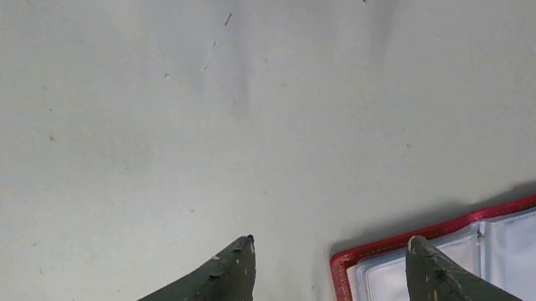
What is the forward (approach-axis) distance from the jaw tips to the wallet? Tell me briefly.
About 0.047 m, forward only.
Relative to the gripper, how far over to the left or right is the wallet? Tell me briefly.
Approximately 0.104 m to the right.
